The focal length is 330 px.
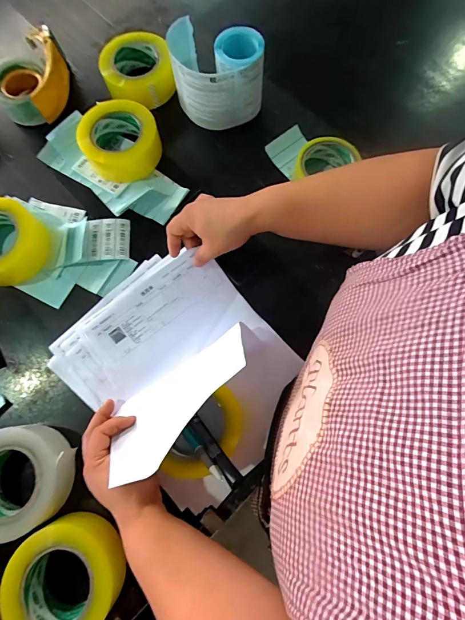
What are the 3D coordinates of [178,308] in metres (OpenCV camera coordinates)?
(-0.079, -0.003, 0.485)

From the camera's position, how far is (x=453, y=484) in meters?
0.151

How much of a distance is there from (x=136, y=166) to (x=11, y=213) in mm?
207

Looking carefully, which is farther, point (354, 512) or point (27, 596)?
point (27, 596)

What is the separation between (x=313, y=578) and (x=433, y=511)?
0.271 ft

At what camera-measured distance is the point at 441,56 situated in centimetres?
63.9

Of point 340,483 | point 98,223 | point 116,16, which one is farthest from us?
point 116,16

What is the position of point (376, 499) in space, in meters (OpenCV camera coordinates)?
(0.076, 0.100, 0.175)

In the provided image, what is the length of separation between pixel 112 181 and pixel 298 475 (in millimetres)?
536

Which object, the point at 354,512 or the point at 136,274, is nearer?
the point at 354,512

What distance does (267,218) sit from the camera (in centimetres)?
40.0

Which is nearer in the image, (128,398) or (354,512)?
(354,512)

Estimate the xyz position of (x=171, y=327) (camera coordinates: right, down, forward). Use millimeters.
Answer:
(-90, 26, 485)

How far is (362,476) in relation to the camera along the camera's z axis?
0.613 feet

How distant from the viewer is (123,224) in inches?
21.04

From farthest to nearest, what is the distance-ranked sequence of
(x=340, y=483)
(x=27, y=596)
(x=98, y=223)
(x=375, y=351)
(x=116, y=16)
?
1. (x=116, y=16)
2. (x=98, y=223)
3. (x=27, y=596)
4. (x=375, y=351)
5. (x=340, y=483)

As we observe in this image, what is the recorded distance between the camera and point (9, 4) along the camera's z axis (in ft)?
2.292

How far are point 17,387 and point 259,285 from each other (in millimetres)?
377

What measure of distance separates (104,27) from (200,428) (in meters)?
0.813

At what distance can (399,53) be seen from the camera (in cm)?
66.3

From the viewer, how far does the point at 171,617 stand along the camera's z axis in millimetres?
288

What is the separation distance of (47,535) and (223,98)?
65.5 cm

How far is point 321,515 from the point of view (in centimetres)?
19.7
